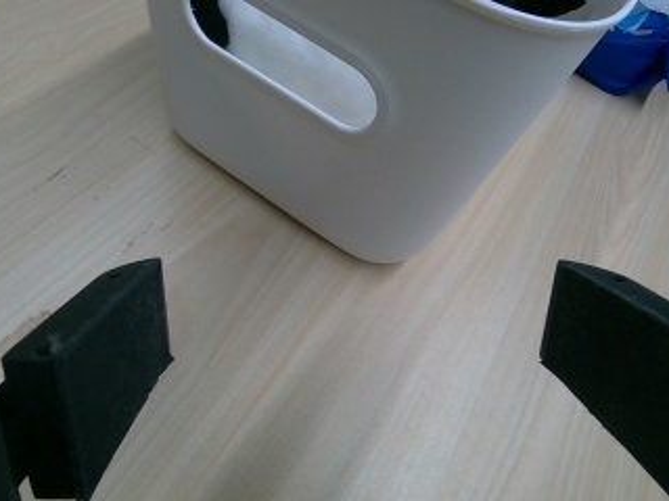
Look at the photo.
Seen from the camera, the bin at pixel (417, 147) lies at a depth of 169 millimeters.
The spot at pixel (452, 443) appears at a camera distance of 207 millimeters.
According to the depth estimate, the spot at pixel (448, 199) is 195 millimeters from the camera.
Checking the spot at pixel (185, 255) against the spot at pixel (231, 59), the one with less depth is the spot at pixel (231, 59).
